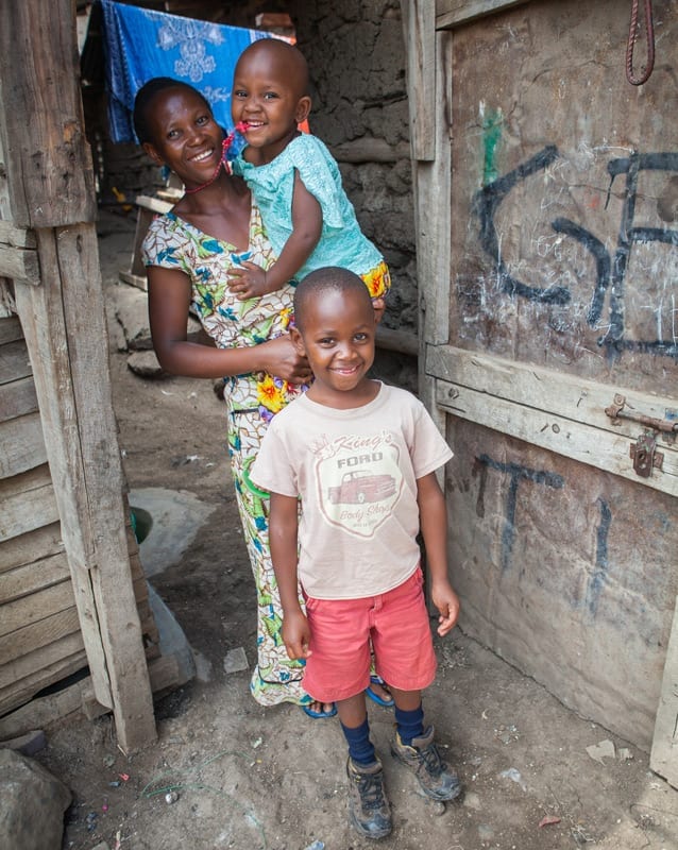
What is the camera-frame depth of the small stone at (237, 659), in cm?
265.5
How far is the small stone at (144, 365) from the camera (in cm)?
602.0
